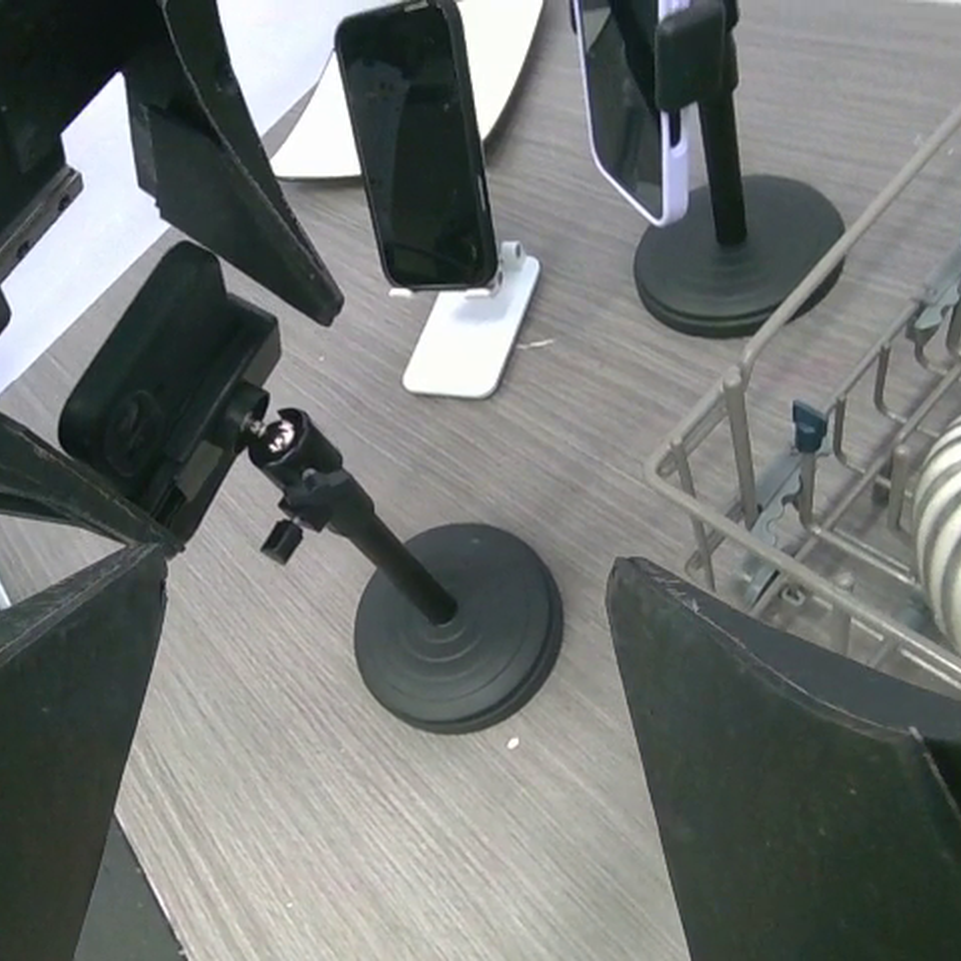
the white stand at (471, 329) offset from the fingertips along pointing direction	12.4 inches
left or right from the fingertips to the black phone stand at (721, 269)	right
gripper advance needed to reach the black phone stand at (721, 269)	11.2 inches
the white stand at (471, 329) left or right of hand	right
